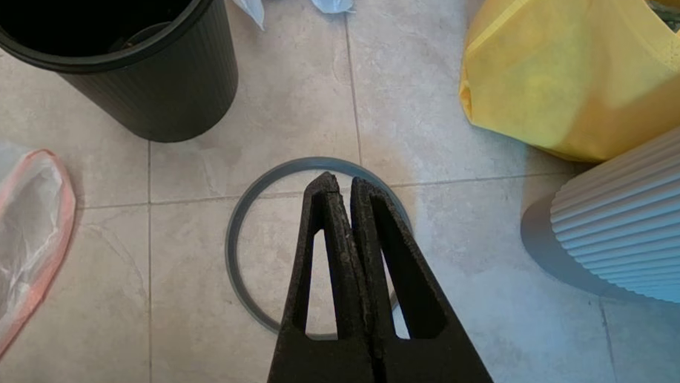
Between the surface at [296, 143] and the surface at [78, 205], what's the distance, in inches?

Around 12.8 inches.

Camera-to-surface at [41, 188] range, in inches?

25.9 inches or so.

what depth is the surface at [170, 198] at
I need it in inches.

About 26.2 inches.

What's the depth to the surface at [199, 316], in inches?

It's 24.6 inches away.

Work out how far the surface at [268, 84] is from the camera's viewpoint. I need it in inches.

I'd estimate 28.1 inches.

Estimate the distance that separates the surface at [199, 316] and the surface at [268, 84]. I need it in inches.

13.8 inches

